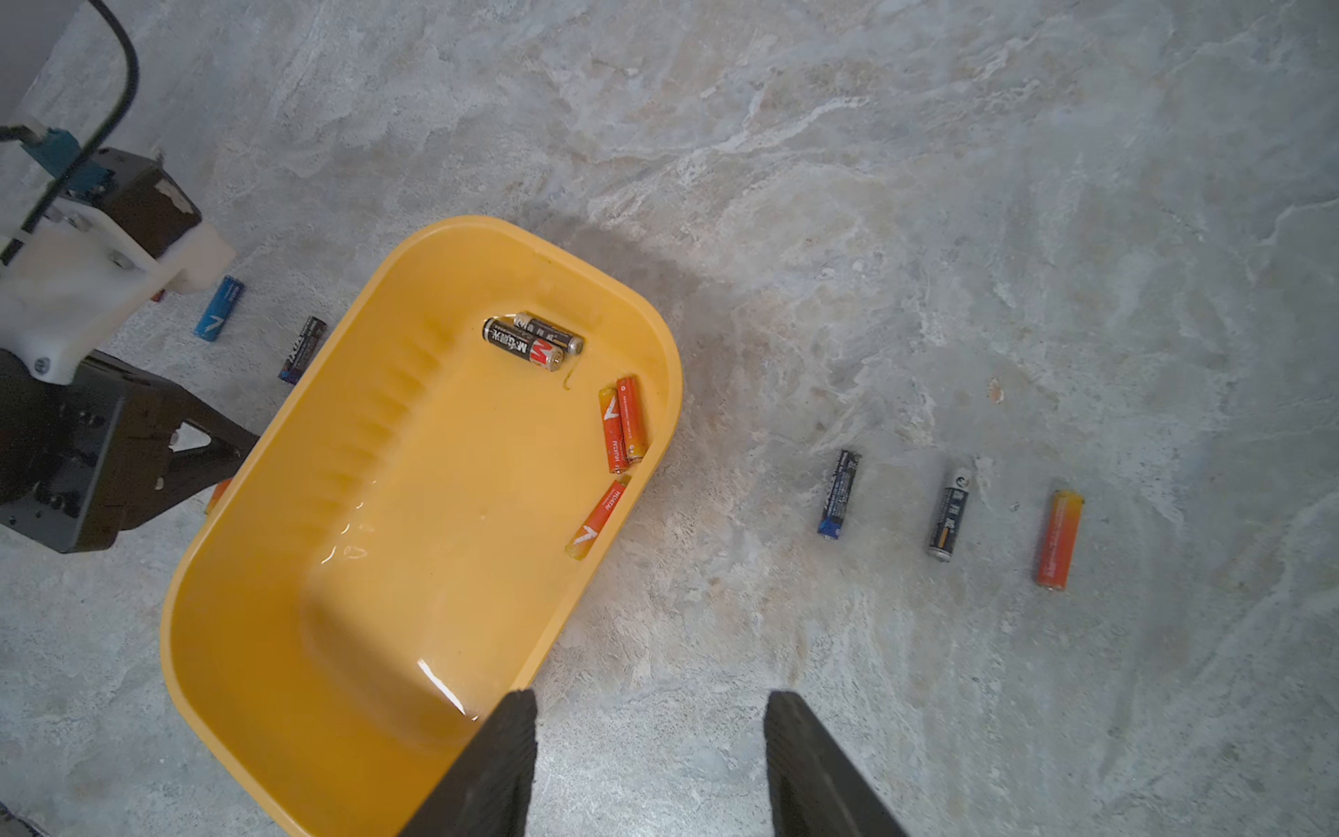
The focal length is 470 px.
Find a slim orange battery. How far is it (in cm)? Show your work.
Position in the image: (616, 448)
Endpoints: (606, 388), (620, 473)
Apparent size = sqrt((620 - 606)**2 + (473 - 388)**2) = 86 px
Physical size ~ 4.6 cm
Distance = focal length * physical size / apparent size = 470 * 4.6 / 86 = 25.1 cm
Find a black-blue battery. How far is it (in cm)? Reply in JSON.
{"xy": [216, 323], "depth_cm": 32.4}
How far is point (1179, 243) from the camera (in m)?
0.243
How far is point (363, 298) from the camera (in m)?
0.244
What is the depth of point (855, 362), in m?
0.256
